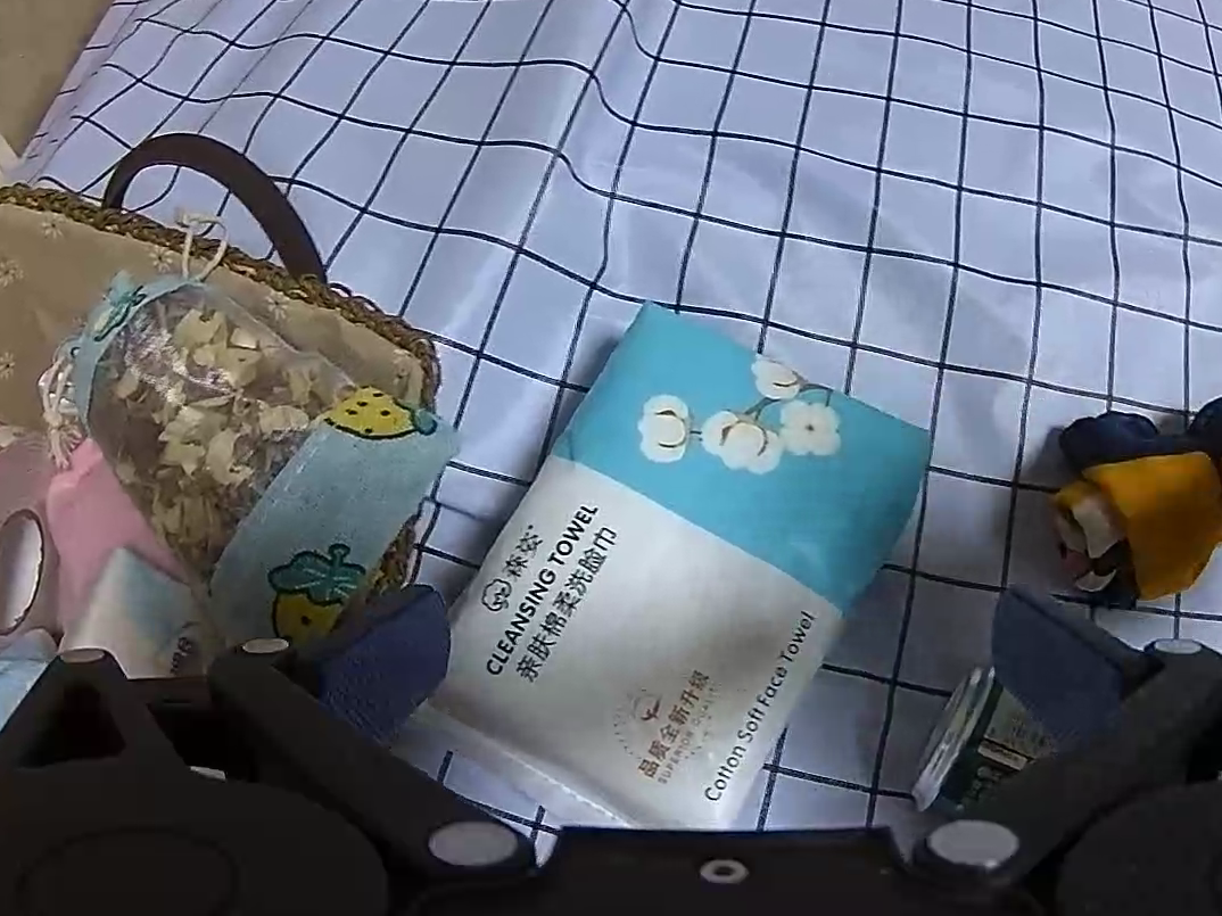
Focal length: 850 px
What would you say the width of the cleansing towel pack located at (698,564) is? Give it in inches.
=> Around 4 inches.
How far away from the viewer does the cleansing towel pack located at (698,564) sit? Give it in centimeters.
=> Around 23 centimeters.
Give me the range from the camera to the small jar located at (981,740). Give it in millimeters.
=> Around 224 millimeters.
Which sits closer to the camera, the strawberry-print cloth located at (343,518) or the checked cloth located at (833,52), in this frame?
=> The strawberry-print cloth.
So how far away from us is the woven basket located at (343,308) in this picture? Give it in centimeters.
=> Around 22 centimeters.
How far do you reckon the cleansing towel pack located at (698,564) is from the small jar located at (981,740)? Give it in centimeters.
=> Around 10 centimeters.
